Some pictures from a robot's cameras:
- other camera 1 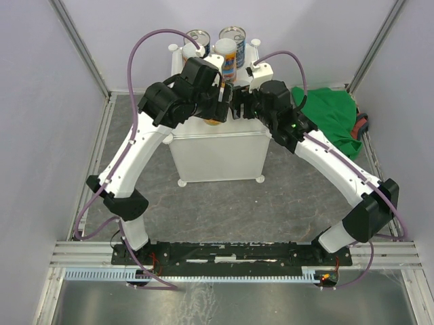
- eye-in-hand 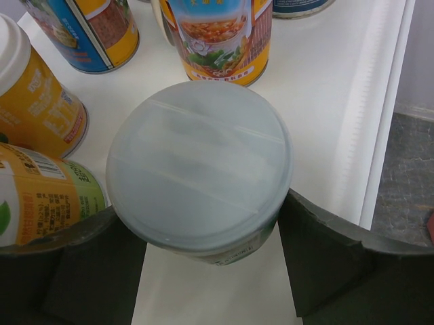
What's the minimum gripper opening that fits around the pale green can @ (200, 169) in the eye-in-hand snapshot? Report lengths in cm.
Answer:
6.6
